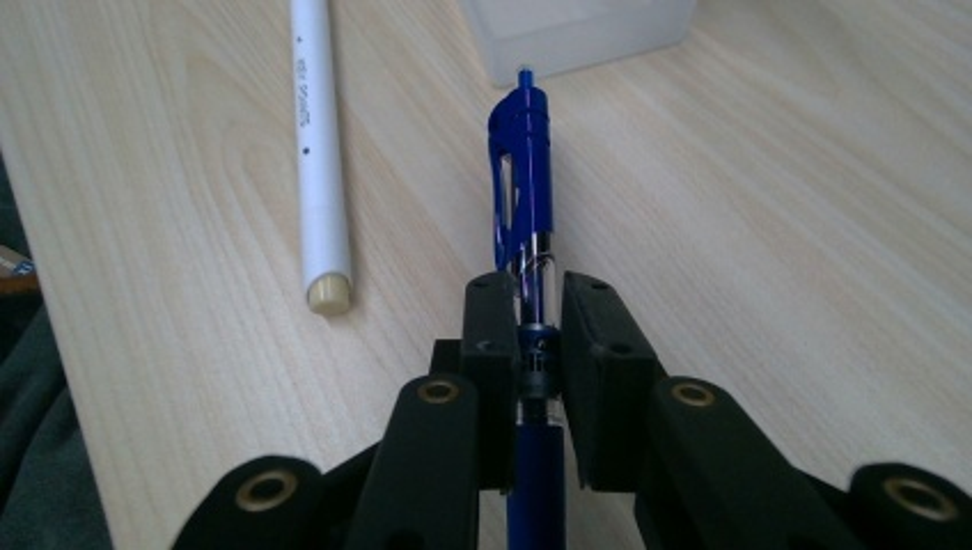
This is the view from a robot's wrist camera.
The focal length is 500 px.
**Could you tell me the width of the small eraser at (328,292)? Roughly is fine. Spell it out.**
Eleven millimetres.

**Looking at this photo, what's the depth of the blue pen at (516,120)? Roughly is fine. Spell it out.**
One hundred six millimetres.

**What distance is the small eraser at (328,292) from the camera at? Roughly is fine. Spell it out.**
One hundred thirty millimetres.

